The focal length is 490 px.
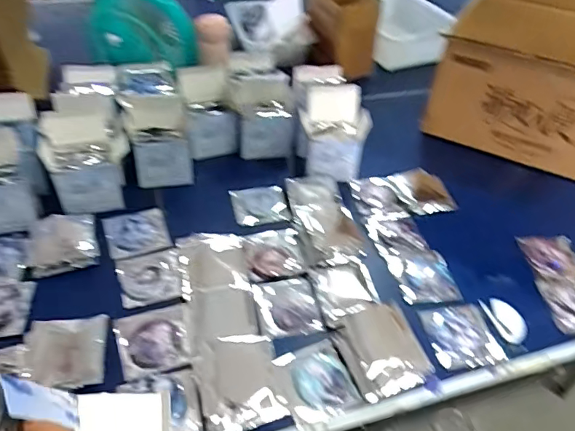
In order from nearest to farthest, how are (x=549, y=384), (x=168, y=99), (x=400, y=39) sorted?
(x=168, y=99)
(x=400, y=39)
(x=549, y=384)

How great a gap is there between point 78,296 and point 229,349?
27.6 cm

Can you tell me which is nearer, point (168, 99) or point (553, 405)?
point (168, 99)

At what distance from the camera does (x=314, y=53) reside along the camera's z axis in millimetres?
1276

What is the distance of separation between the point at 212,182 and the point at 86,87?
1.018 ft

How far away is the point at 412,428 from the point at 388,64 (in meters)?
1.006

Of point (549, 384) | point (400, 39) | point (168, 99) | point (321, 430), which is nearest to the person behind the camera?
point (321, 430)

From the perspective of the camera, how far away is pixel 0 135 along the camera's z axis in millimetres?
835

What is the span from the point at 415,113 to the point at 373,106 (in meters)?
0.110

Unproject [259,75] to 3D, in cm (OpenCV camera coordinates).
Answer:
(-5.7, -28.3, 98.6)

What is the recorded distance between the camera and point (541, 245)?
85.4 centimetres

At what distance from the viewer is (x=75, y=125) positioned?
0.825 meters

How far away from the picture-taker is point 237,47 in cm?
105.8

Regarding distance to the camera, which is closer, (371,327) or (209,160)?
(371,327)

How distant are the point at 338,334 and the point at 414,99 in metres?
0.690

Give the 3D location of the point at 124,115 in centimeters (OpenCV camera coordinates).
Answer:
(-30.2, -18.5, 90.4)

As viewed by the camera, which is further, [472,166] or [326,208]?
[472,166]

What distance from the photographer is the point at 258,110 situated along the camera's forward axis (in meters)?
0.977

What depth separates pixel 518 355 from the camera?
71.9 centimetres

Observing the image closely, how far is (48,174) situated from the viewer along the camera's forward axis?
2.671ft

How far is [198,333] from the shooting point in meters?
0.691

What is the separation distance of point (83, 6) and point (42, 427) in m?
1.411

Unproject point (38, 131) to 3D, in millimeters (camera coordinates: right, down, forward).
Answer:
(-435, -147, 855)
